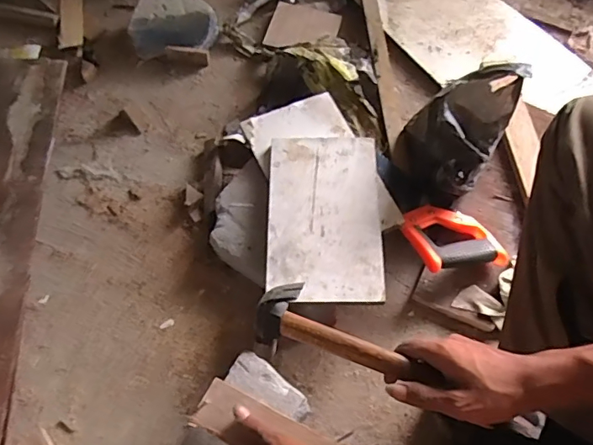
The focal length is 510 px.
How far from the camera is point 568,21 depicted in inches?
38.90

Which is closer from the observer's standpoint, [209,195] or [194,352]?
[194,352]

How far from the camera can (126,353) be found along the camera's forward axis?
692mm

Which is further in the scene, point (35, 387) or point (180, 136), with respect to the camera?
point (180, 136)

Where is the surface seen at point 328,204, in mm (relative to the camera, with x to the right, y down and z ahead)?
(43, -24, 680)

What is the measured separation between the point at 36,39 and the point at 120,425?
0.688 m

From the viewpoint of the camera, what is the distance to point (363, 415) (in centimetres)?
65.8

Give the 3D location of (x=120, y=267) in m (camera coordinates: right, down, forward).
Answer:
(-0.254, 0.065, 0.747)

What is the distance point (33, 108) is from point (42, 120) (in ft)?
0.099

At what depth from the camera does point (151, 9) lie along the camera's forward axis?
2.897 feet

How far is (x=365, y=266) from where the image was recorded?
644 millimetres

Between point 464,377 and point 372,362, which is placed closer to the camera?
point 464,377

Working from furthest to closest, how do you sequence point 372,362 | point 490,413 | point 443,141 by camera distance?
1. point 443,141
2. point 372,362
3. point 490,413

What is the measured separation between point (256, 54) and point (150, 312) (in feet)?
1.588

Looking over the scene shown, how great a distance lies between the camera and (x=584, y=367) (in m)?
0.395

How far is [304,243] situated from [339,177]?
0.367 ft

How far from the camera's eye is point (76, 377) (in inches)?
26.67

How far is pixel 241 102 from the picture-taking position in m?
0.877

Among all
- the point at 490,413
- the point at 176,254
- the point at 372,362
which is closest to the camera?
the point at 490,413

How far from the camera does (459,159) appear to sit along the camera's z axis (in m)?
0.653

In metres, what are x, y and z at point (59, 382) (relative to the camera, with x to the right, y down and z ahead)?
(-0.307, 0.207, 0.673)

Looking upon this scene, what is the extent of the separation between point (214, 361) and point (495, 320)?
0.392m

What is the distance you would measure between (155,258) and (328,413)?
32.9cm
